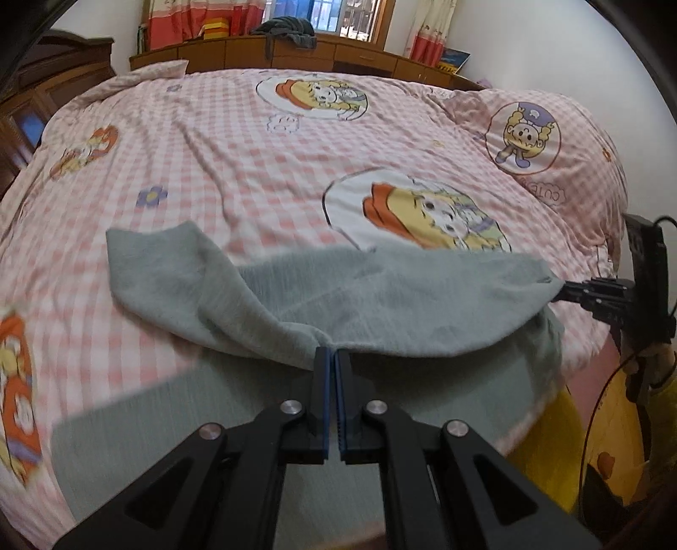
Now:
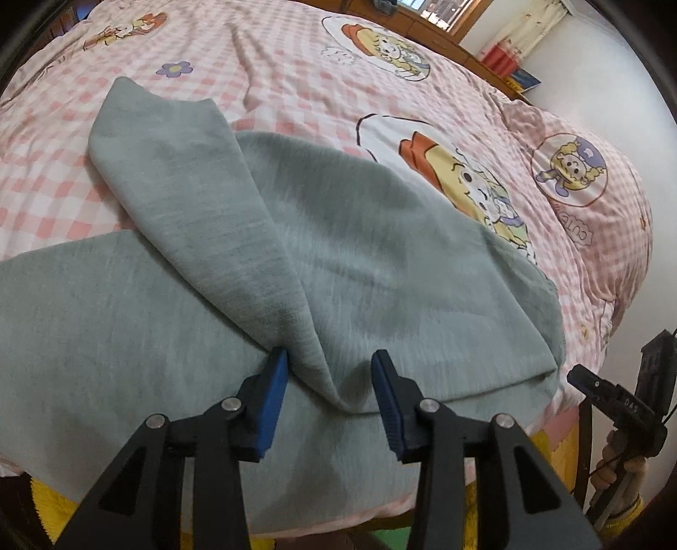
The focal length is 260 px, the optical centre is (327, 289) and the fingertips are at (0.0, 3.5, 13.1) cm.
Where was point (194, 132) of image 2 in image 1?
[194, 260]
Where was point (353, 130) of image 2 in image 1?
[320, 211]
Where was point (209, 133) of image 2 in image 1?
[205, 256]
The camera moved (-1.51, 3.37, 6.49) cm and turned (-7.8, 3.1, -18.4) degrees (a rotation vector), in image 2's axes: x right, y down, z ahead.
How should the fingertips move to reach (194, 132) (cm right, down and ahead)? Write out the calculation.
Match in image 1: (194, 260)
Lens distortion: too large to triangulate
Depth by eye ≈ 14.7 cm
Right of the camera ≈ -9.9 cm
Down from the camera ≈ -11.6 cm
From the fingertips = (right, down, depth) - fingertips = (-9.9, -11.6, 14.7) - (0.0, 3.5, 13.1) = (-9.9, -15.1, 1.6) cm
Is that point where the fingertips would close? no
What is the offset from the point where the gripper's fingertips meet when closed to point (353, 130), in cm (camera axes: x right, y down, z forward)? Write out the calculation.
Match in image 1: (320, 211)
Lens distortion: too large to triangulate
Depth by eye ≈ 26.0 cm
Right of the camera ≈ 2.9 cm
Down from the camera ≈ -18.6 cm
From the fingertips = (right, down, depth) - fingertips = (2.9, -18.6, 26.0) - (0.0, 3.5, 13.1) = (2.9, -22.1, 12.9) cm
Is that point where the fingertips would close? no
